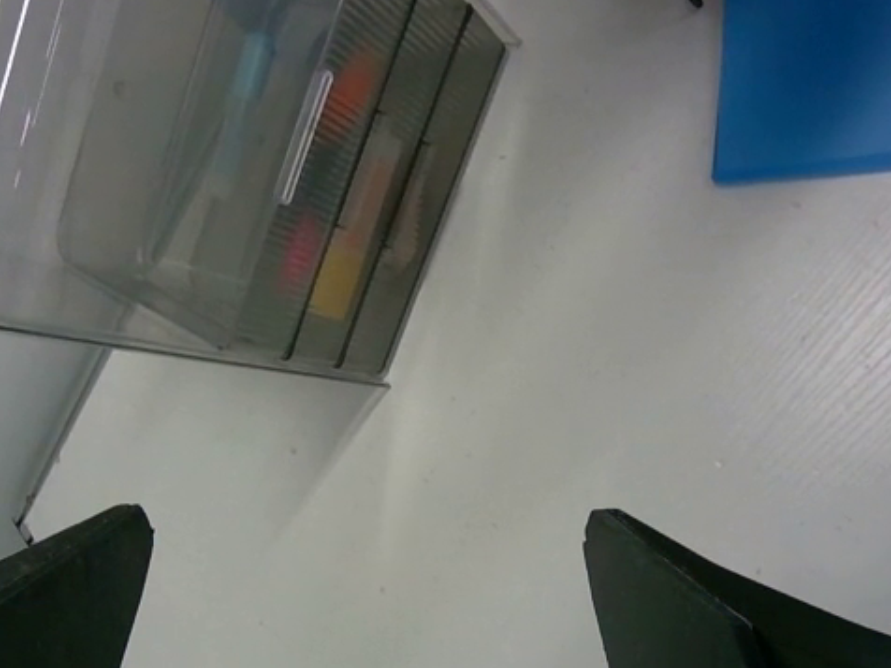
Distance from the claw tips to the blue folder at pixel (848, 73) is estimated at 39 cm.
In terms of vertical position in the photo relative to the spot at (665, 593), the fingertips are further up.
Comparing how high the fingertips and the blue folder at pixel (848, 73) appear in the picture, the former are lower.
